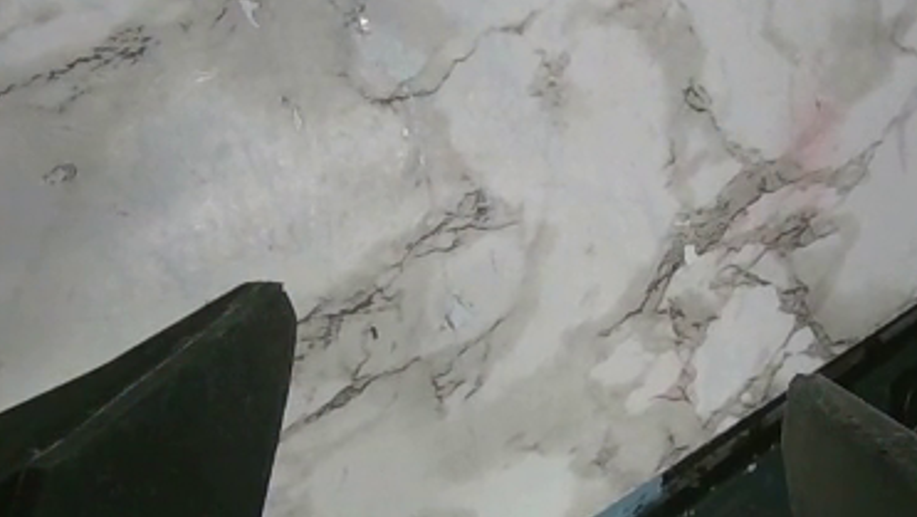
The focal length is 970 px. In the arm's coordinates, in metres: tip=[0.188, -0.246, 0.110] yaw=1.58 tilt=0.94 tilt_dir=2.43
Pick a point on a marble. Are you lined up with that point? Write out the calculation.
Marble: pixel (611, 30)
Going straight down, the gripper lands at: (248, 290)
Error right in the picture ≈ 0.112 m
Error up in the picture ≈ 0.058 m
Picture right, in the arm's axes = (cos(yaw), sin(yaw)) = (cos(1.58), sin(1.58)) = (-0.009, 1.000)
Picture up, in the arm's axes = (-sin(yaw), cos(yaw)) = (-1.000, -0.009)
Move = error right × picture right + error up × picture up = 0.112 × (-0.009, 1.000) + 0.058 × (-1.000, -0.009) = (-0.059, 0.111) m
New position = tip + move = (0.188, -0.246) + (-0.059, 0.111) = (0.129, -0.135) m
Distance to move = √((-0.059)² + 0.111²) = 0.126 m
Lined up (within 0.02 m)? 0.126 ≥ 0.02, so no
